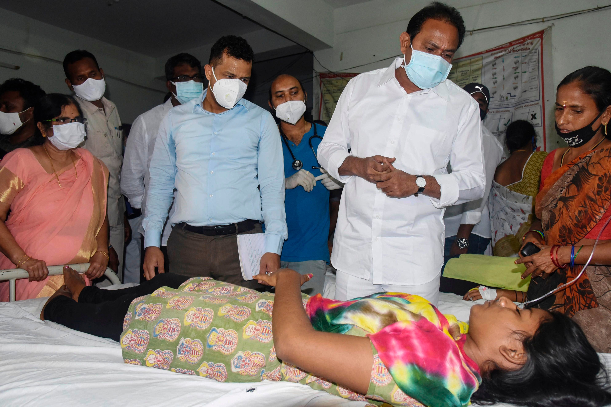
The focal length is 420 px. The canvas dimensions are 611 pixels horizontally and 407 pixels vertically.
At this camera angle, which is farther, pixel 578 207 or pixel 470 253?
pixel 470 253

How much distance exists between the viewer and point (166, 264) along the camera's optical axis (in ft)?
10.3

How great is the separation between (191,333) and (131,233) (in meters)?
2.80

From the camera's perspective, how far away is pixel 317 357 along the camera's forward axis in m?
1.19

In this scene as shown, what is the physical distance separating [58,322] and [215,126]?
4.01 ft

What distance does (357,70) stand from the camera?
6016 mm

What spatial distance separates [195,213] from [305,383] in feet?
3.36

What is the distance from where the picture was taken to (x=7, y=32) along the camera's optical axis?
654 centimetres

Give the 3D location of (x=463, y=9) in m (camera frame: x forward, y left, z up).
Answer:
(5.15, -1.95, 2.39)

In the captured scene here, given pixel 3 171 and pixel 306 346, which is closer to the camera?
pixel 306 346

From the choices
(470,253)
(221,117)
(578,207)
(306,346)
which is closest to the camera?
(306,346)

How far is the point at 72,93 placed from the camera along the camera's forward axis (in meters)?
6.99

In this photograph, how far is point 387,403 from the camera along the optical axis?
1348 mm

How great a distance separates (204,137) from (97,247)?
1.23 meters

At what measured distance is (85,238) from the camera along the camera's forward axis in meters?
2.73

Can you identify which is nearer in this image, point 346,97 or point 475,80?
point 346,97

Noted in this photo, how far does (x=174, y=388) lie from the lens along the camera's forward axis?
1.43 metres

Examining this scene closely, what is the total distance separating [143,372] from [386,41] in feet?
17.6

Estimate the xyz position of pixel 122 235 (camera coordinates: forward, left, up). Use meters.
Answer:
(3.62, 1.58, -0.27)

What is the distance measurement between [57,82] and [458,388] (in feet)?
26.6

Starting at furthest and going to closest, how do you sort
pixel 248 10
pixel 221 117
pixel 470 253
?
pixel 248 10 → pixel 470 253 → pixel 221 117

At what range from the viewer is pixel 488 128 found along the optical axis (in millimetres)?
4992

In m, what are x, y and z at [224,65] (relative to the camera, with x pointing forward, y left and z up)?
(2.21, 0.43, 0.73)
